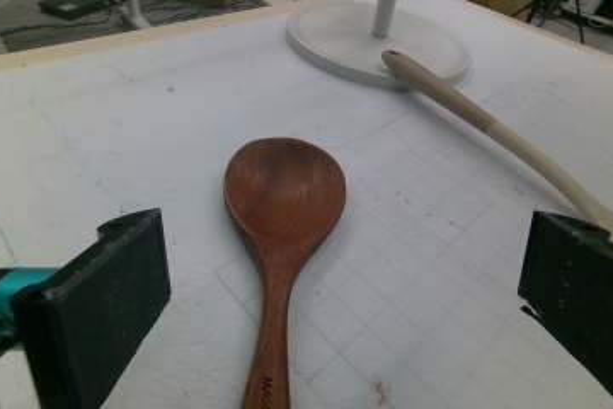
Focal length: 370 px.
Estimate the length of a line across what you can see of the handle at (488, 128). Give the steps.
Real size ≈ 22.2 cm
Edges: (387, 51), (608, 219)
Apparent size = √((608 - 387)² + (219 - 51)²) = 278 px
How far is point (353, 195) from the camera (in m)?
0.244
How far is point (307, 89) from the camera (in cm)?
33.2
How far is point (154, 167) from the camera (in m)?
0.238
